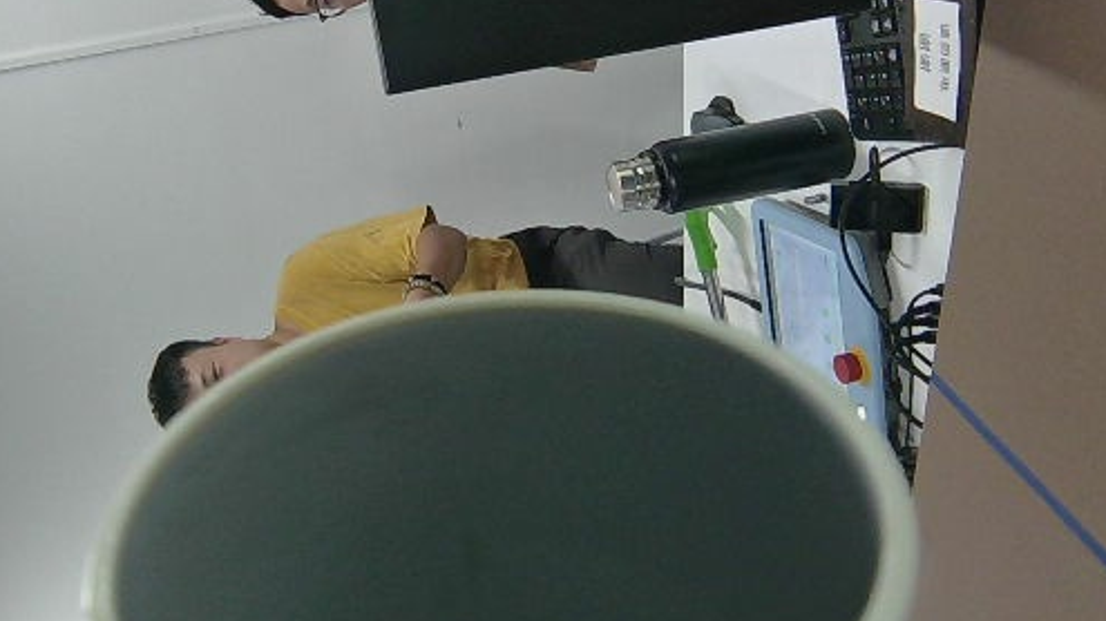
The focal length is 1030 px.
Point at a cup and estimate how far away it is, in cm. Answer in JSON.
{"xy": [535, 521], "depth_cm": 14.0}
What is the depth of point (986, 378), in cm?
66.6
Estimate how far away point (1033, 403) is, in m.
0.625
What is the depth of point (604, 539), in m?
0.138
